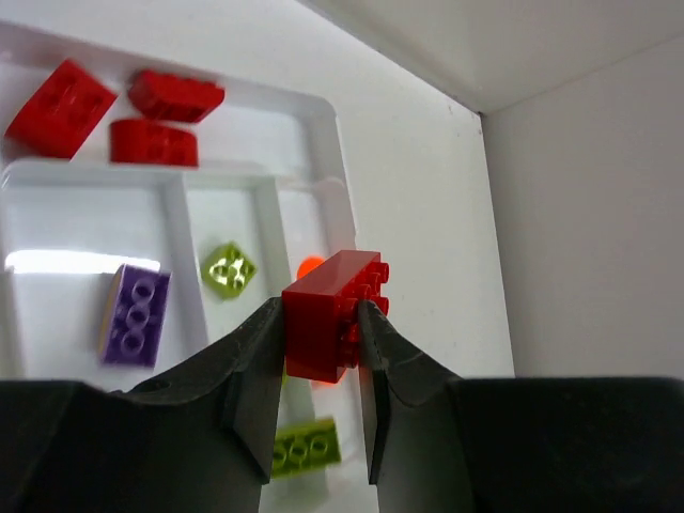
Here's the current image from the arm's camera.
**quick check: the white tray or the purple brick at pixel (136, 301) closer to cam?**
purple brick

**Give me the width of the purple brick at pixel (136, 301), please. In millimeters, please. Number only.**
33

**I want to know how far the lime green brick at pixel (305, 448) is from the camera. In millimeters, please. Number only.**
316

**How far does the purple brick at pixel (136, 301) extend at its longest? In millimeters, please. Number only.**
60

